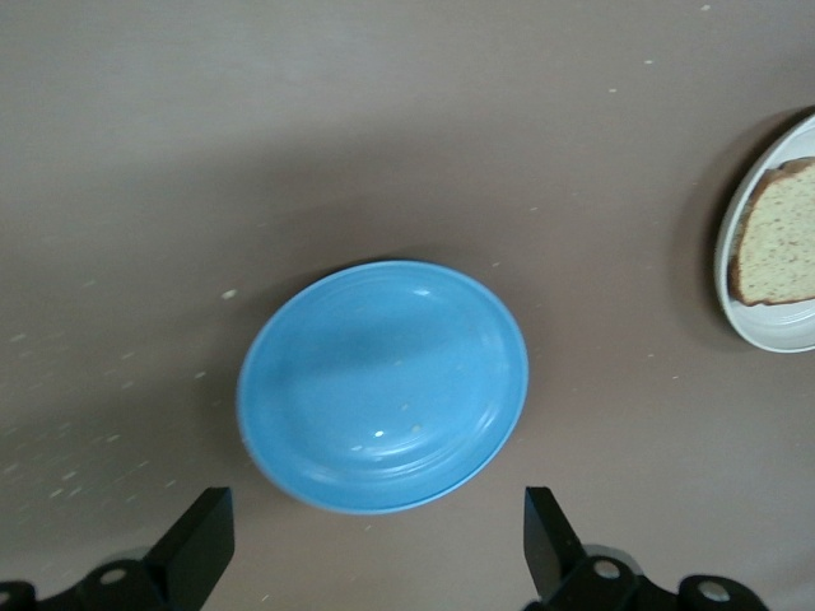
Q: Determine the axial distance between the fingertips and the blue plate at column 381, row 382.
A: Roughly 7.5 inches.
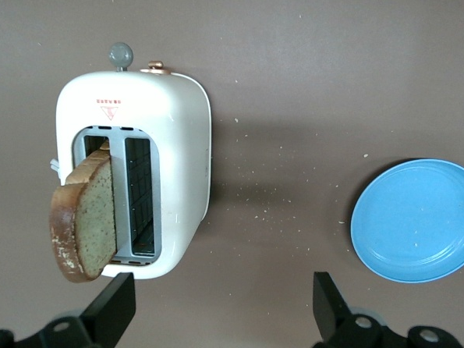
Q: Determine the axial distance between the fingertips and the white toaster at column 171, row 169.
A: Roughly 5.4 inches.
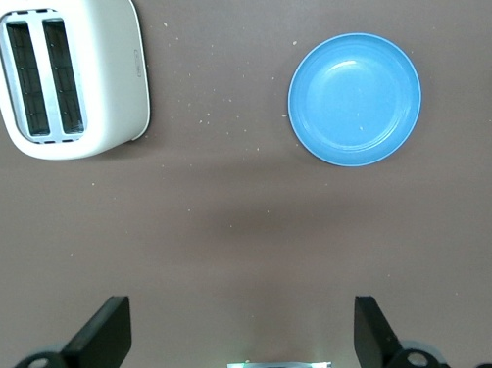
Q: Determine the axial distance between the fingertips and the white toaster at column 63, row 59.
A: Roughly 12.2 inches.
